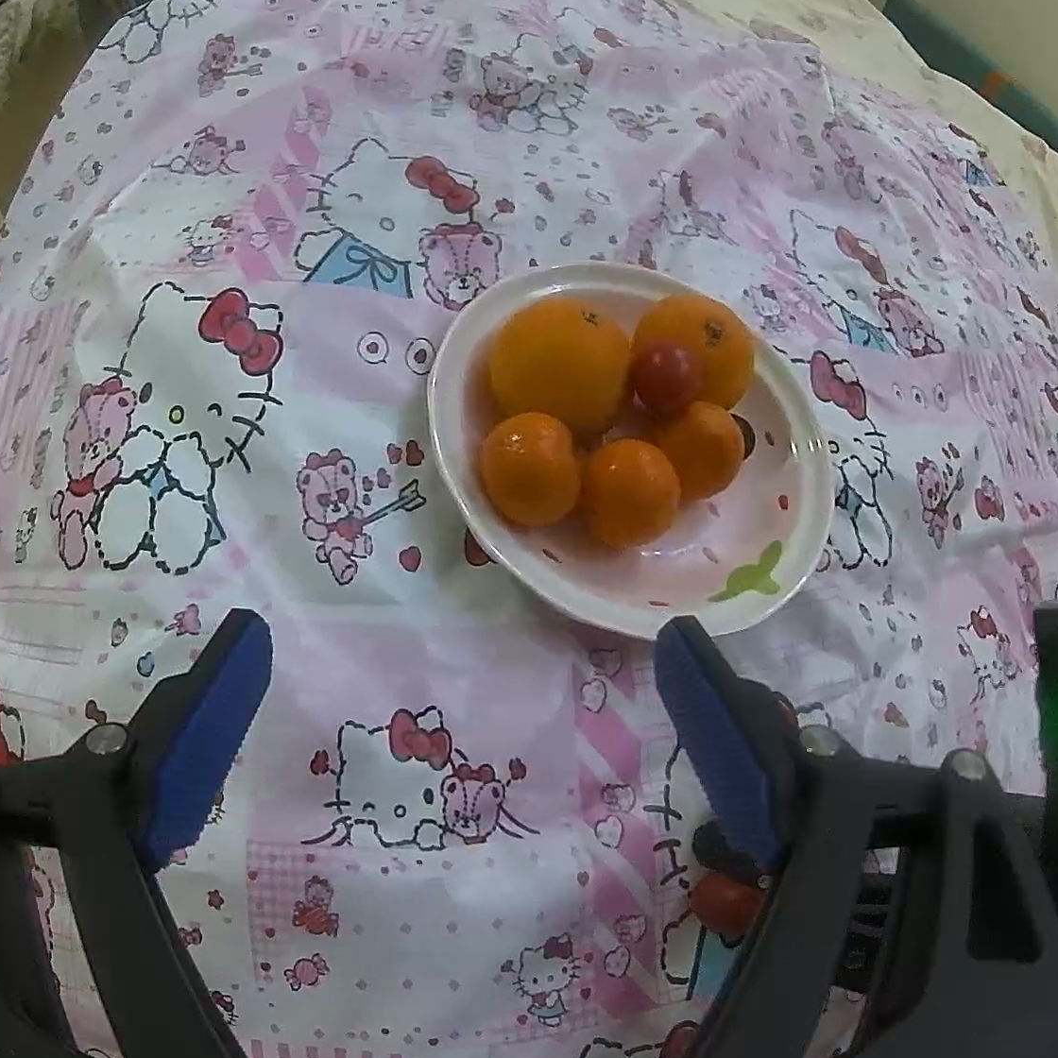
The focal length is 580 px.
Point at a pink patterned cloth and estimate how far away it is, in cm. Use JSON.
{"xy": [438, 874], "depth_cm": 16.1}
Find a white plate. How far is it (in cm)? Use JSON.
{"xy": [738, 554], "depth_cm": 24.2}
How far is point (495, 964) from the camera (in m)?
0.14
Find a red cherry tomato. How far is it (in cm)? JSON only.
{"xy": [664, 370], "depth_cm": 22.7}
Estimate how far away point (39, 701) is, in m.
0.16
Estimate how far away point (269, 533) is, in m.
0.21
